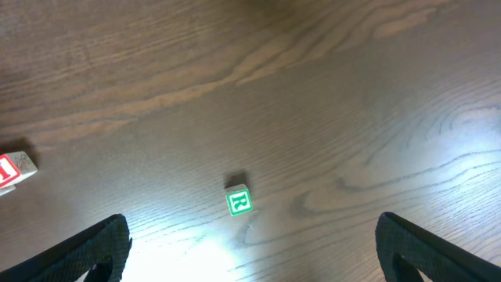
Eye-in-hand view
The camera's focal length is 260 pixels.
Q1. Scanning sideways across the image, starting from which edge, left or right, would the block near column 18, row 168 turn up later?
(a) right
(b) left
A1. a

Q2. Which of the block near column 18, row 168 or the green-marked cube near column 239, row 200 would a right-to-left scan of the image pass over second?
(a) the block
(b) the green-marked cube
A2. a

